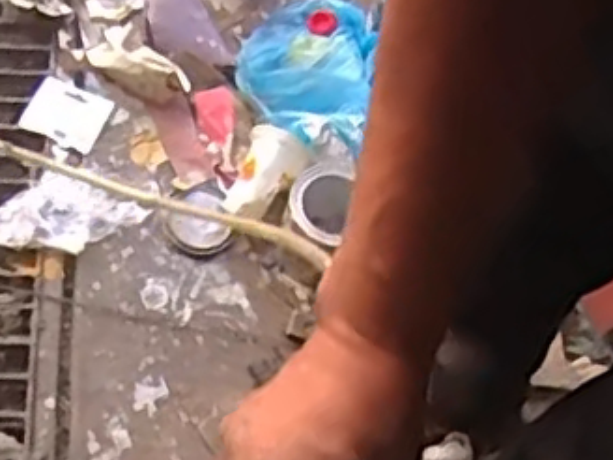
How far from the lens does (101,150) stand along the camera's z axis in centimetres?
135.6

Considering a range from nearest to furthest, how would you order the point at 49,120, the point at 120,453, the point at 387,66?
the point at 387,66 → the point at 120,453 → the point at 49,120

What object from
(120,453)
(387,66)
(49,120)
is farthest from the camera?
(49,120)

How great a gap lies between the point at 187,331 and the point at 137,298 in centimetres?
7.5

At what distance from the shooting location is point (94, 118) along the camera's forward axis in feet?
4.487

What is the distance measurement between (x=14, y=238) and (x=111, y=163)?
168mm

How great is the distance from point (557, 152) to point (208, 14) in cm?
91.8

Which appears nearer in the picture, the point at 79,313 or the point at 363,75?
the point at 79,313

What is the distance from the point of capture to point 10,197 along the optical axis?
1295mm

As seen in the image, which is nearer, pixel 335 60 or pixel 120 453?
pixel 120 453

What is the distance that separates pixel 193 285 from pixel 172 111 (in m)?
0.248

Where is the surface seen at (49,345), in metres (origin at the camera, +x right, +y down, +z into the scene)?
(-0.306, 0.137, 1.242)

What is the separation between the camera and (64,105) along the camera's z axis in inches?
53.61

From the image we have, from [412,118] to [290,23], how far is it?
1.016 m

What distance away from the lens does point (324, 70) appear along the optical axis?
1.403 metres

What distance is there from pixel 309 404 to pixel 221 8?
41.44 inches

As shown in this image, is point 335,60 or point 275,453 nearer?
point 275,453

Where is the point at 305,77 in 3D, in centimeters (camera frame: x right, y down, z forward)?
(-0.1, -20.3, 139.3)

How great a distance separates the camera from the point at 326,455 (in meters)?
0.479

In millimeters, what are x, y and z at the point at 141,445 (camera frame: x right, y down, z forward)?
(-192, 249, 1224)

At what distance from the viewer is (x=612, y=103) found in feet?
1.992

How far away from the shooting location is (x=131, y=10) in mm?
1456

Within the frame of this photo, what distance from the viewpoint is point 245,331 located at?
131.1 cm
